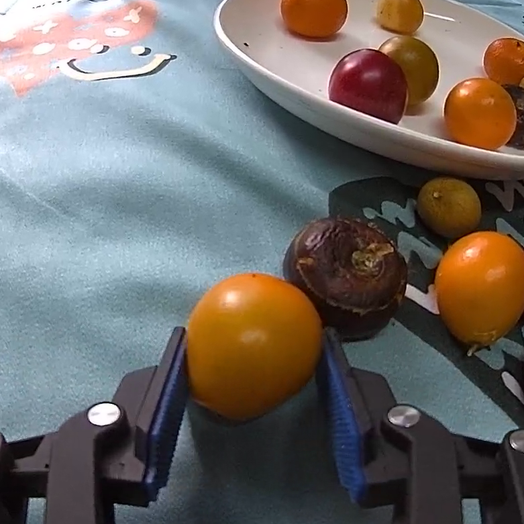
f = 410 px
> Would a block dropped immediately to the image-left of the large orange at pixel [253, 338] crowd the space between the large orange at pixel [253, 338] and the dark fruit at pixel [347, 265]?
no
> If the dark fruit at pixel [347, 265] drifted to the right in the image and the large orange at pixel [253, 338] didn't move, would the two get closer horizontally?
no
